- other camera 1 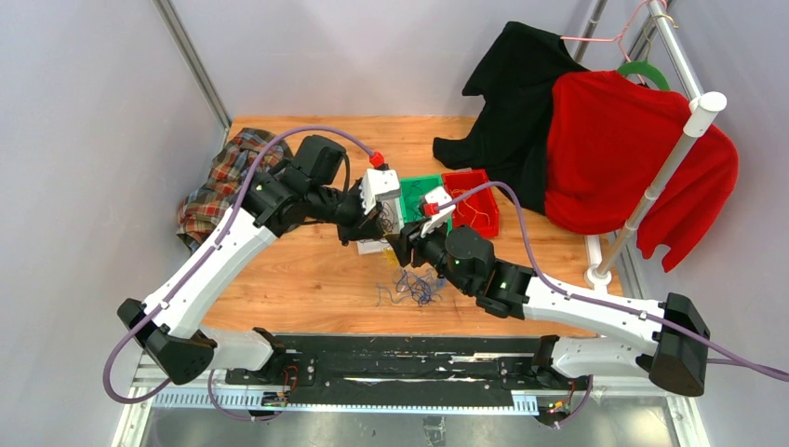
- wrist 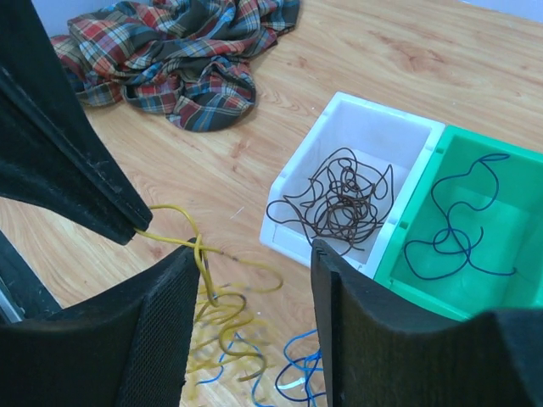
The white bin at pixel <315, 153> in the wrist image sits 39.2 cm from the camera.
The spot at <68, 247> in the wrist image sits 45.2 cm from the camera.
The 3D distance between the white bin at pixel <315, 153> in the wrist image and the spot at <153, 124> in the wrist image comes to 27.2 cm.
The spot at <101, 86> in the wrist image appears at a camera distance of 53.3 cm.
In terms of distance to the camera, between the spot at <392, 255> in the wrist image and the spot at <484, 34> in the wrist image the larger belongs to the spot at <484, 34> in the wrist image.
